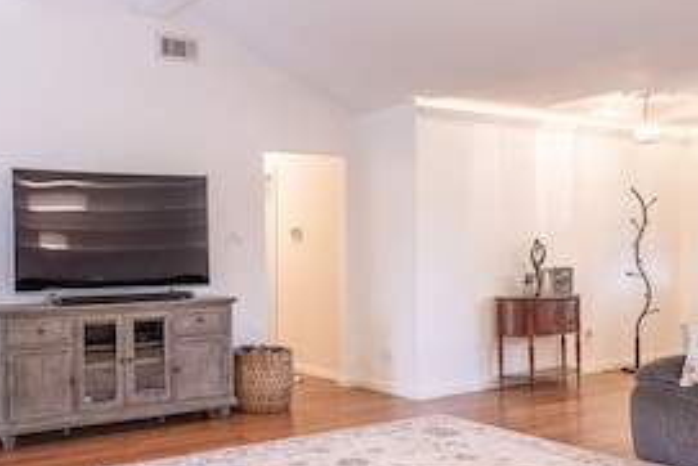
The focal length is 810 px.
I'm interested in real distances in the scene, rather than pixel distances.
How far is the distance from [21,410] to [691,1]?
4.41m

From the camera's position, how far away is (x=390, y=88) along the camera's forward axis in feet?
20.3

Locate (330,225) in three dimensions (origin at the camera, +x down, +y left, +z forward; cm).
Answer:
(-6, 19, 708)

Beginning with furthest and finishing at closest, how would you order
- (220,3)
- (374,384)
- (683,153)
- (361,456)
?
(683,153)
(374,384)
(220,3)
(361,456)

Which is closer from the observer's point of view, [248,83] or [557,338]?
[248,83]

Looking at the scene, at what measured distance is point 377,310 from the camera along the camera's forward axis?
6.63m

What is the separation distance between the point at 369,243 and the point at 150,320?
7.12ft

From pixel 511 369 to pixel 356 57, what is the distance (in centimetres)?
299

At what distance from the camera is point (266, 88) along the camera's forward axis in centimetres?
626

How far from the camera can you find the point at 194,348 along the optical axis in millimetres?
5379

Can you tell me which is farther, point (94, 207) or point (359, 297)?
point (359, 297)

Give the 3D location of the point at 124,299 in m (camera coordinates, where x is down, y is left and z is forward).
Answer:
(0.45, 1.51, 5.25)

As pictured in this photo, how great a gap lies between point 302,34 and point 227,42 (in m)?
0.67

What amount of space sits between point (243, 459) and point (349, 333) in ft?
8.48

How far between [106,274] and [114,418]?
3.10 feet

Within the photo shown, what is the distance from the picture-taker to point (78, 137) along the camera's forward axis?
5323 millimetres

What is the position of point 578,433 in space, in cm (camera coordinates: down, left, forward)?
(125, -138, 519)

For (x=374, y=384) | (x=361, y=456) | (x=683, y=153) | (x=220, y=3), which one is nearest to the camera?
(x=361, y=456)

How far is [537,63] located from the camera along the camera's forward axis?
5.61m

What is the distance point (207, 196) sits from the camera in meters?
5.80

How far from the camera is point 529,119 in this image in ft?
23.1

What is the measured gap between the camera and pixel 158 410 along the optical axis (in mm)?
5188
